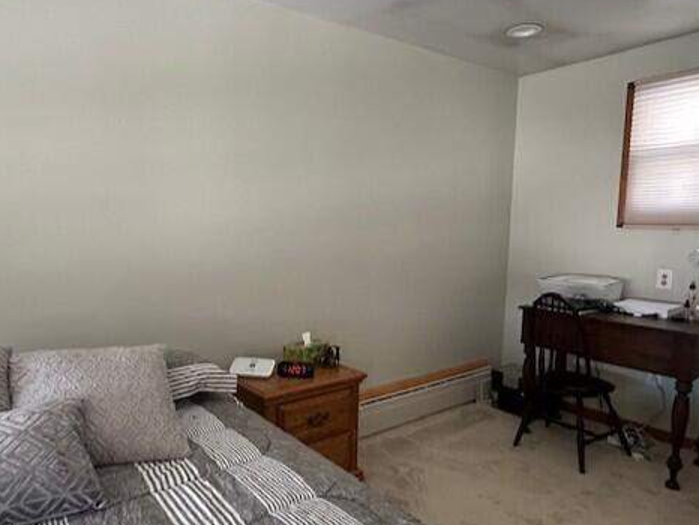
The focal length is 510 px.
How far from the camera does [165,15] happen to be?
216 cm

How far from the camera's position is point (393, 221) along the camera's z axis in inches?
122

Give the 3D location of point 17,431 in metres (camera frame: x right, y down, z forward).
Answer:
(-0.76, 0.39, 1.09)

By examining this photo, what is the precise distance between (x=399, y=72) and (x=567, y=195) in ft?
4.67

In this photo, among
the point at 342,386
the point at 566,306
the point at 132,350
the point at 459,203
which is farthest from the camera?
the point at 459,203

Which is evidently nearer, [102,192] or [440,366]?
[102,192]

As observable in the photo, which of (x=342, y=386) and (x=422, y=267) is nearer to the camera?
(x=342, y=386)

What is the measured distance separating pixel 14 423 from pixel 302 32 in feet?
7.26

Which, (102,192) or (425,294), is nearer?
(102,192)

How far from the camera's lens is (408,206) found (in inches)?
125

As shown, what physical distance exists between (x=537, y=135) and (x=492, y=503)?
97.8 inches

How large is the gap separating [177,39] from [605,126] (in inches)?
103

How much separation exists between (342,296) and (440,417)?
1.15m

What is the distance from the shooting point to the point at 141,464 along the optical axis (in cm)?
132

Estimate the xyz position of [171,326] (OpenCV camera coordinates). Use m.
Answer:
(-0.81, 0.29, 2.26)

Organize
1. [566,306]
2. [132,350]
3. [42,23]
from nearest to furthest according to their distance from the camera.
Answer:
[132,350] < [42,23] < [566,306]

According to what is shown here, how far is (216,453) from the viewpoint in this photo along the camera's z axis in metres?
1.40

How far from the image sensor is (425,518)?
86.1 inches

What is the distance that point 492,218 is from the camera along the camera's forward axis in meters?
3.73

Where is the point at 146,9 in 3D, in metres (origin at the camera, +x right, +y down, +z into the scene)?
(-0.84, -1.03, 2.11)

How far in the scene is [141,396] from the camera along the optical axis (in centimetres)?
143

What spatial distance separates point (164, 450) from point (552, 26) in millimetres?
2818

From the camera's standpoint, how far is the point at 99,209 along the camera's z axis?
79.6 inches
